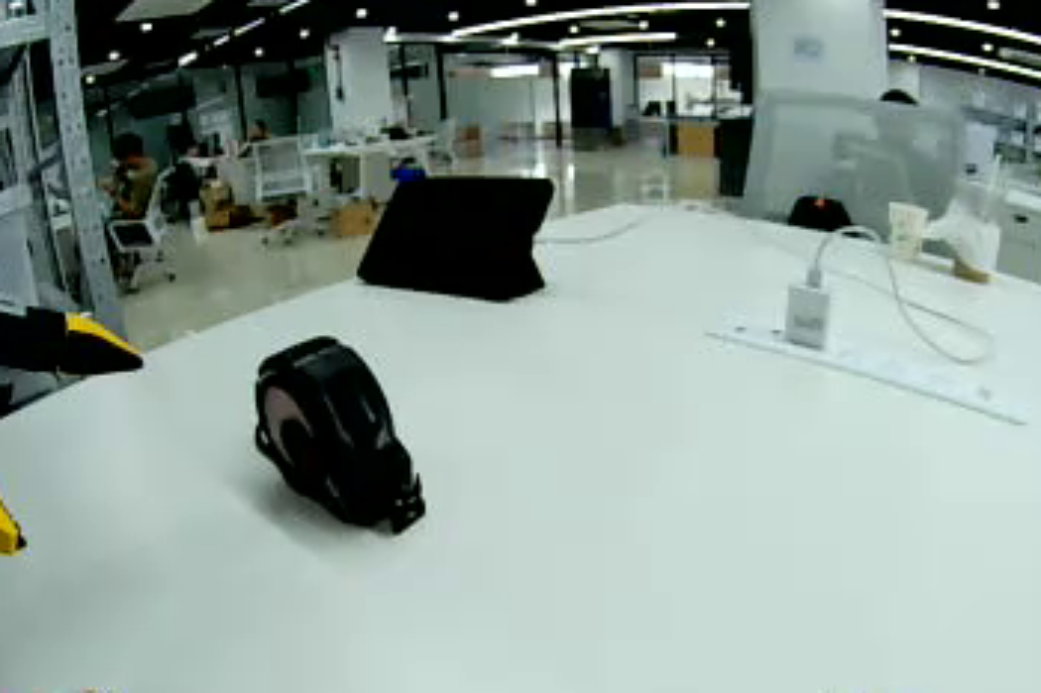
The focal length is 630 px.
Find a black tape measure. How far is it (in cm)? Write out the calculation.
Position in the image: (325, 429)
Edges: (290, 350), (364, 526)
Apparent size = √((364 − 290)² + (526 − 350)²) = 191 px
True size ≈ 9.8 cm
Depth = focal length × true size / apparent size = 630 × 9.8 / 191 = 32.3 cm
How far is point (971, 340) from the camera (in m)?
0.488
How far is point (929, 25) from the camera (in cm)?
395.5
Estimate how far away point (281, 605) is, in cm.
27.2
